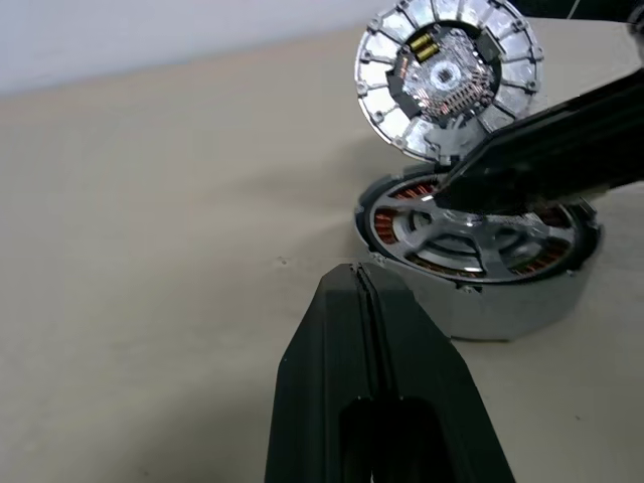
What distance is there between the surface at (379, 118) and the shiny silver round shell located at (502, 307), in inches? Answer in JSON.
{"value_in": 4.2}
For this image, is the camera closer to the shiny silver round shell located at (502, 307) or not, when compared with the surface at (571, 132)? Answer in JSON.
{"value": false}
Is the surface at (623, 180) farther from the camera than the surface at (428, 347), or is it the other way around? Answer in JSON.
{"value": "surface at (623, 180)"}
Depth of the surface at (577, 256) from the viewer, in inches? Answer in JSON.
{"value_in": 5.6}
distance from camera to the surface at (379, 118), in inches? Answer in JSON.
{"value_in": 7.6}
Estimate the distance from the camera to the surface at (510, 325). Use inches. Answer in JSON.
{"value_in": 5.6}
